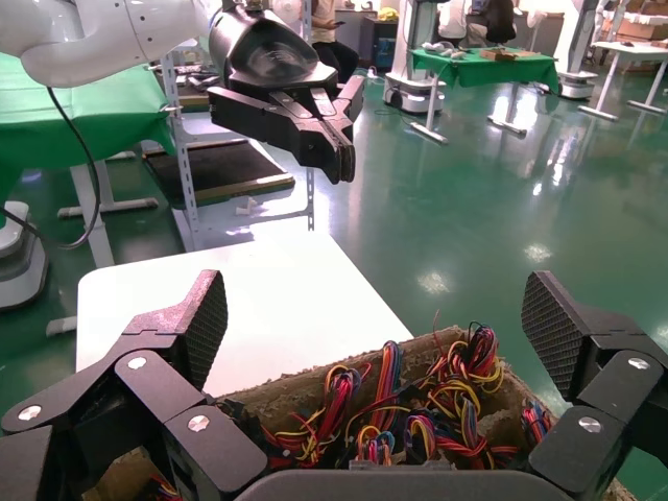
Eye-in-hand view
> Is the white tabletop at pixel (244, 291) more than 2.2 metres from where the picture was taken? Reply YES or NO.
NO
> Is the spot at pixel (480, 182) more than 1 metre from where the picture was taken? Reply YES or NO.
YES
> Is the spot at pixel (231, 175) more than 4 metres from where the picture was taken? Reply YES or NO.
NO
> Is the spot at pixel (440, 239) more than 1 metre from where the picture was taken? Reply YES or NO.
YES
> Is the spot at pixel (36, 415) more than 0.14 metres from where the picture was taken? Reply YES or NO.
NO
